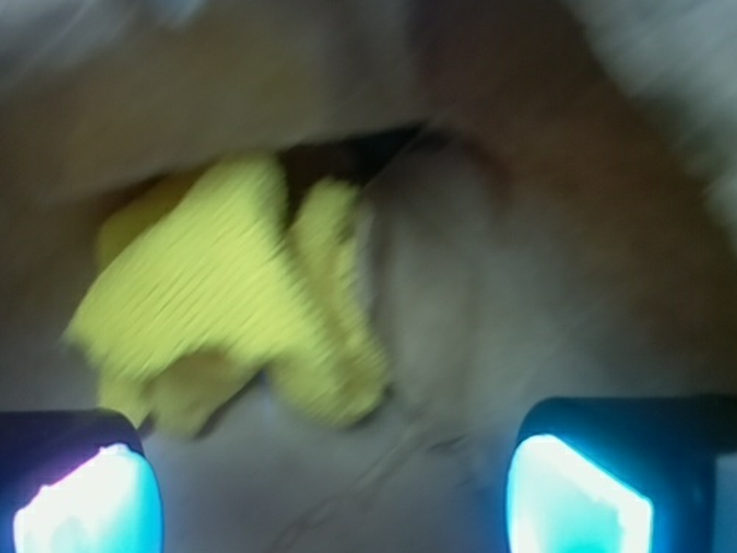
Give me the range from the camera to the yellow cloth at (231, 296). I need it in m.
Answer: That's 0.092 m.
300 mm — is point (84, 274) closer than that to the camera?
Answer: yes
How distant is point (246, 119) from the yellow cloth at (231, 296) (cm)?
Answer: Looks like 3.4 cm.
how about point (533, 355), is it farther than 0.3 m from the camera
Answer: no
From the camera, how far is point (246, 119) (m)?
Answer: It's about 0.090 m away.
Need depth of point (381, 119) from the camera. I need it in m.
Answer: That's 0.095 m.
